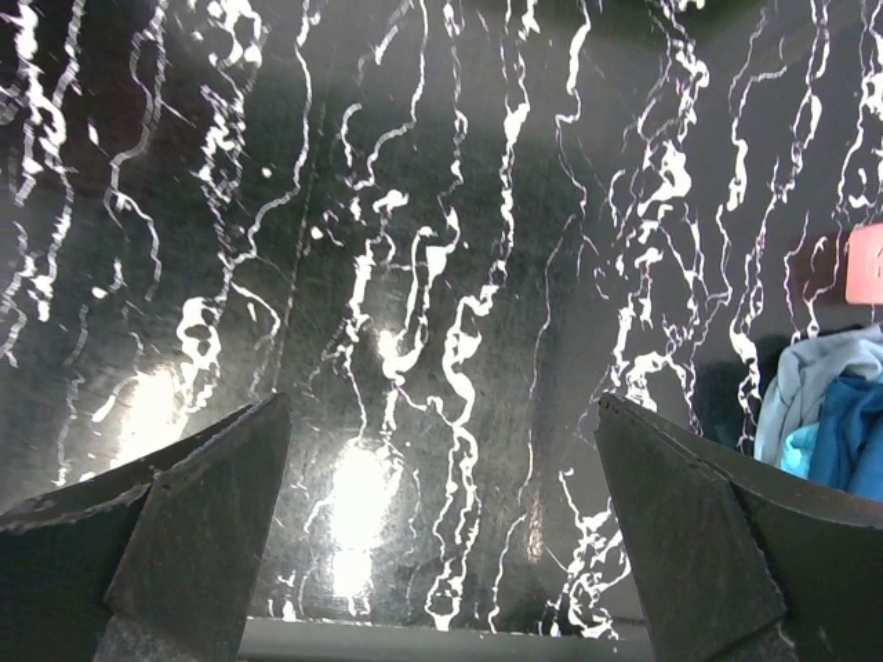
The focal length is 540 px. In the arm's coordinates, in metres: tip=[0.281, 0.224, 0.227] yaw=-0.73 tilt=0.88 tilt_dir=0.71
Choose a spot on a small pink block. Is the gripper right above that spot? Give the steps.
Small pink block: at (860, 237)
Spot straight below the gripper: (396, 365)
Error right in the picture ≈ 0.358 m
Error up in the picture ≈ 0.091 m
Picture right, in the arm's axes = (cos(yaw), sin(yaw)) = (cos(-0.73), sin(-0.73)) = (0.745, -0.667)
Picture up, in the arm's axes = (-sin(yaw), cos(yaw)) = (0.667, 0.745)
Move = error right * picture right + error up * picture up = 0.358 * (0.745, -0.667) + 0.091 * (0.667, 0.745) = (0.327, -0.171) m
Target = tip + move = (0.281, 0.224) + (0.327, -0.171) = (0.608, 0.053) m
Length of the move = sqrt(0.327^2 + (-0.171)^2) = 0.369 m
Lined up (within 0.02 m)? 0.369 >= 0.02, so no
